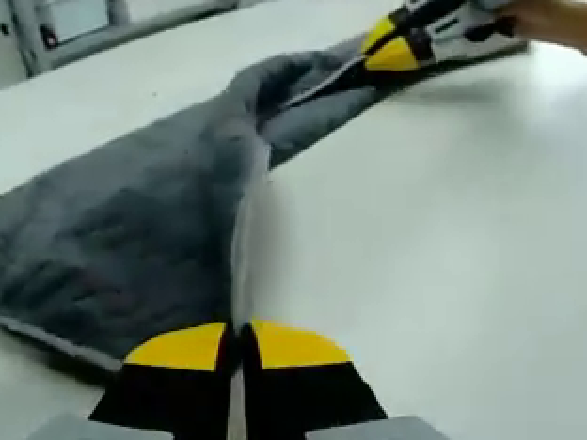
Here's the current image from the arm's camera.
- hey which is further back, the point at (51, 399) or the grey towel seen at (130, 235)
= grey towel seen at (130, 235)
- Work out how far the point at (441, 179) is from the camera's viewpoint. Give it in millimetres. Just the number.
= 240
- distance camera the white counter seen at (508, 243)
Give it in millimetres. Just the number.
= 184
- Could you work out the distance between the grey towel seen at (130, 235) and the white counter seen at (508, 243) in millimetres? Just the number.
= 207
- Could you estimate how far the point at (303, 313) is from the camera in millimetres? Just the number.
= 172
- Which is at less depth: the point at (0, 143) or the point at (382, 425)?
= point at (382, 425)
